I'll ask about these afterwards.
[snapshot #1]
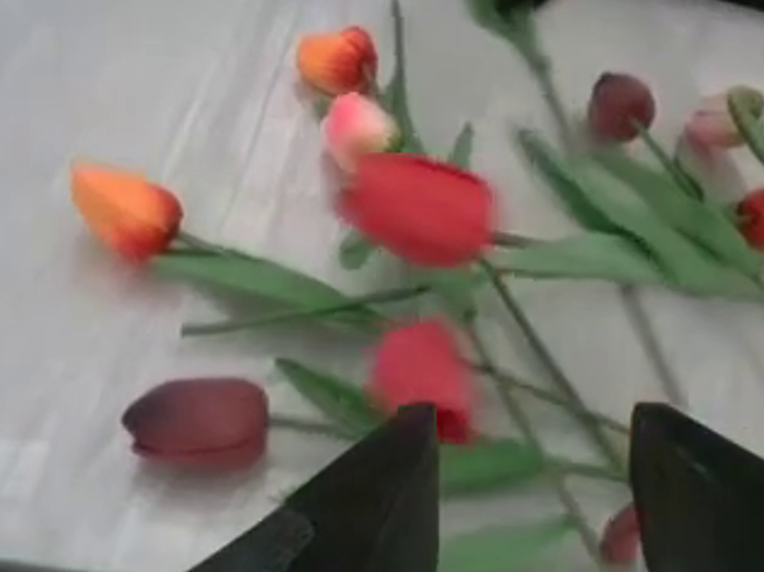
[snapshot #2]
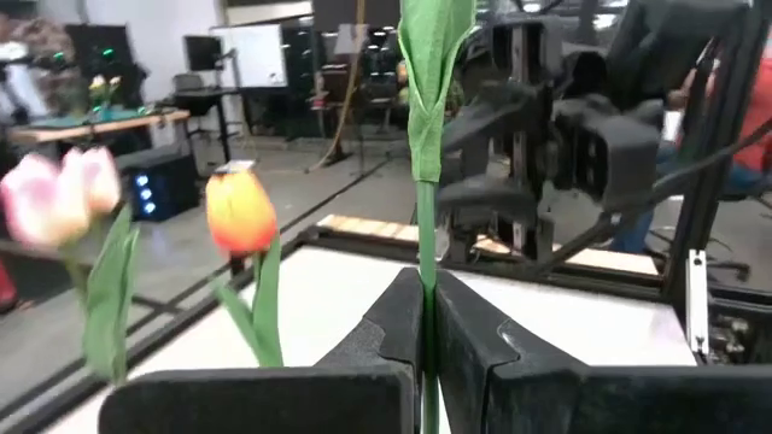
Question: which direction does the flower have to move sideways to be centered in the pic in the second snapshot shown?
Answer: right

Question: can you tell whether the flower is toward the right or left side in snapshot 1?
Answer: left

